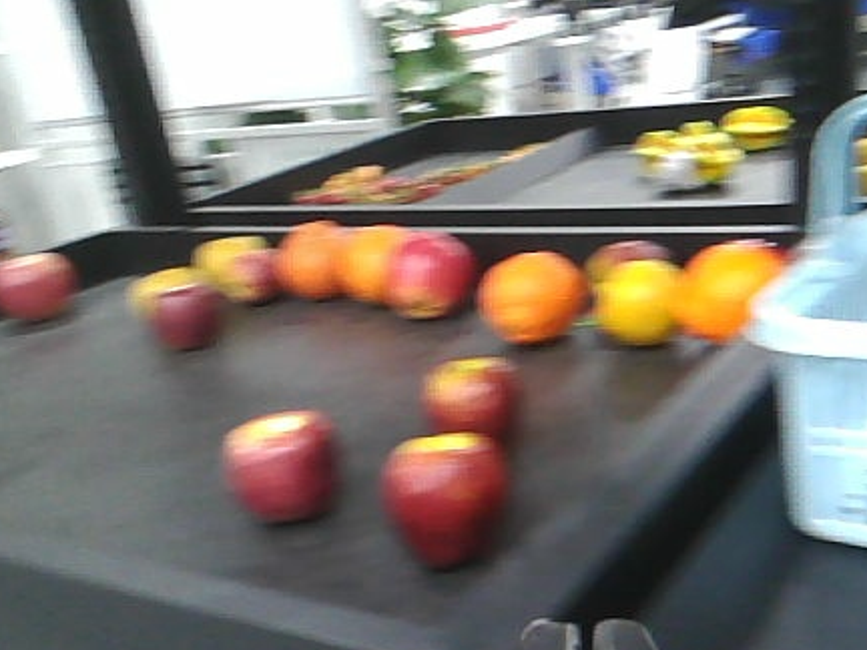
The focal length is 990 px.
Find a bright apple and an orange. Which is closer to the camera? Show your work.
Bright apple: pixel (442, 480), depth ≈ 61.8 cm
Orange: pixel (532, 293), depth ≈ 99.0 cm
Comparison: 61.8 < 99.0
Answer: bright apple
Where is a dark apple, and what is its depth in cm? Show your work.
Location: (33, 287)
Opposite edges: (30, 253), (30, 319)
Size in the image = 319 - 253 = 66 px
Real size ≈ 8.8 cm
Distance = focal length * real size / size in the image = 990 * 8.8 / 66 = 132.0 cm
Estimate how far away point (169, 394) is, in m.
1.043
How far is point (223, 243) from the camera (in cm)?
136.0
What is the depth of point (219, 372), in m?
1.091
